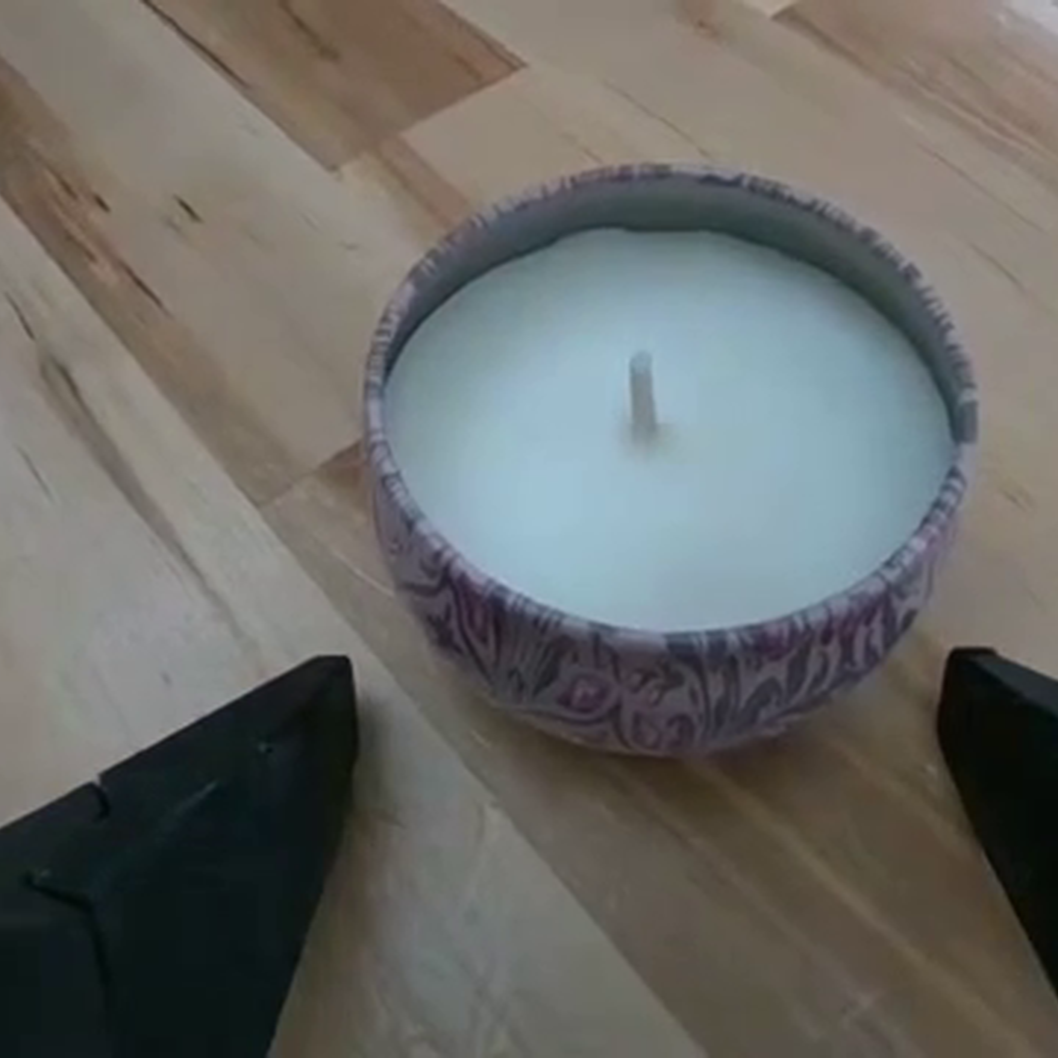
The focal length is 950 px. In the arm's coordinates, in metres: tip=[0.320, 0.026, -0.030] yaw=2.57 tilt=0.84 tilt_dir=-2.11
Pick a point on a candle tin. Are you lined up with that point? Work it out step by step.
Candle tin: pixel (665, 456)
Where the gripper would land if lowered vertically: (665, 691)
Offset right in the picture ≈ -0.001 m
Offset up in the picture ≈ 0.012 m
Picture right, in the arm's axes = (cos(yaw), sin(yaw)) = (cos(2.57), sin(2.57)) = (-0.841, 0.541)
Picture up, in the arm's axes = (-sin(yaw), cos(yaw)) = (-0.541, -0.841)
Move = offset right × picture right + offset up × picture up = -0.001 × (-0.841, 0.541) + 0.012 × (-0.541, -0.841) = (-0.006, -0.011) m
New position = tip + move = (0.320, 0.026) + (-0.006, -0.011) = (0.314, 0.015) m
Distance to move = √((-0.006)² + (-0.011)²) = 0.013 m
Lined up (within 0.02 m)? 0.013 < 0.02, so yes
